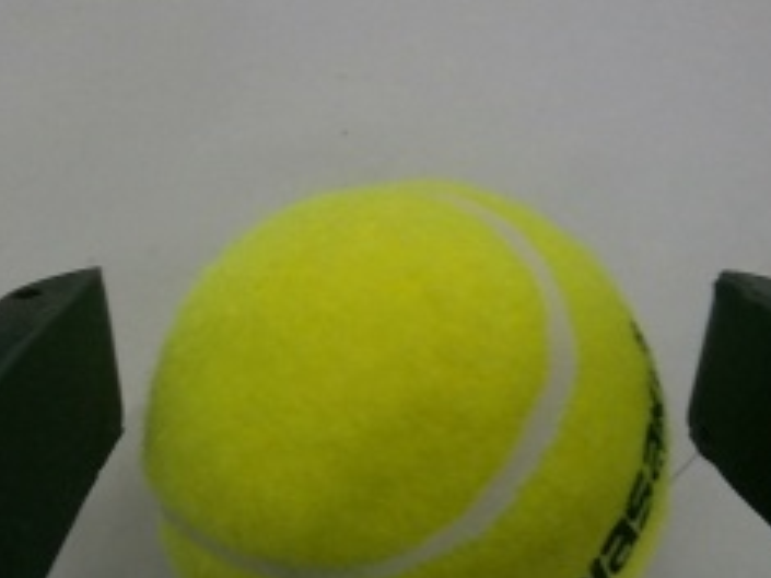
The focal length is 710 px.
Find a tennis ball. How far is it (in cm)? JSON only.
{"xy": [405, 425], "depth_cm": 6.3}
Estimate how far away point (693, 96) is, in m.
0.148
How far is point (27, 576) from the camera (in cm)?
7.5
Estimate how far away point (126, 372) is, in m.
0.123
